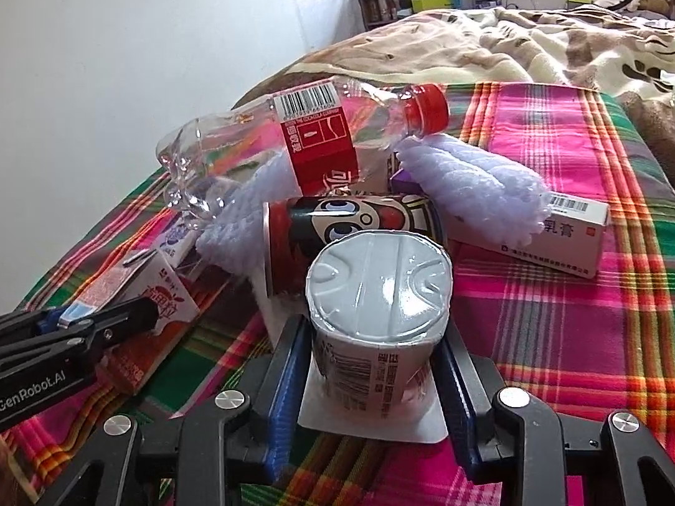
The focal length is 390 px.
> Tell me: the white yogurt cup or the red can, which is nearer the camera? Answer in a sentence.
I'd say the white yogurt cup.
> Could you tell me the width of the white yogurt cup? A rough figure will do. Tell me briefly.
Around 4cm across.
